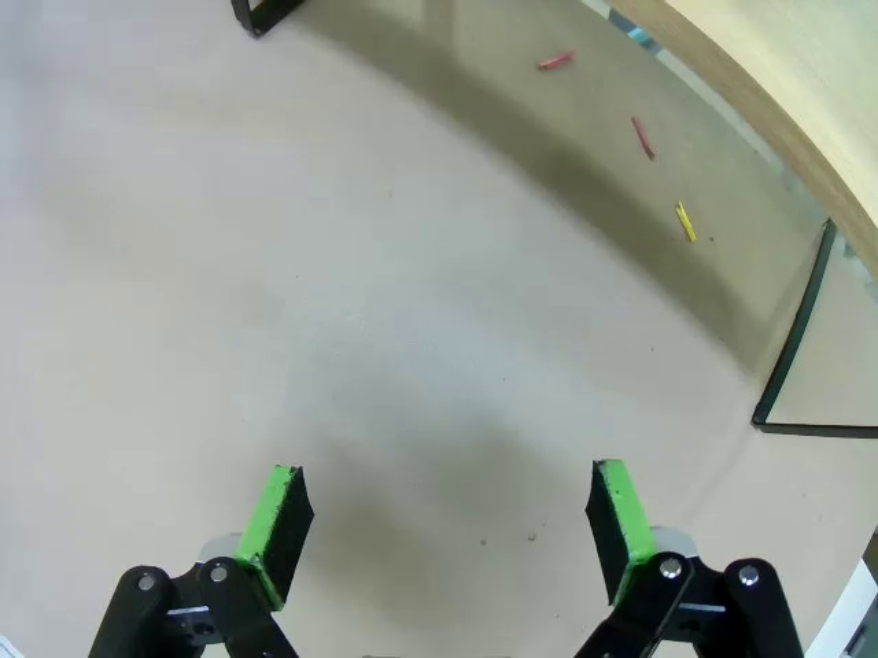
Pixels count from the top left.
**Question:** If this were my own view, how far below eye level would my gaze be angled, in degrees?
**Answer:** 81°

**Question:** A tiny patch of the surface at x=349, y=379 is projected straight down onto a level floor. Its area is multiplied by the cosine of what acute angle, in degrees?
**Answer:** 0°

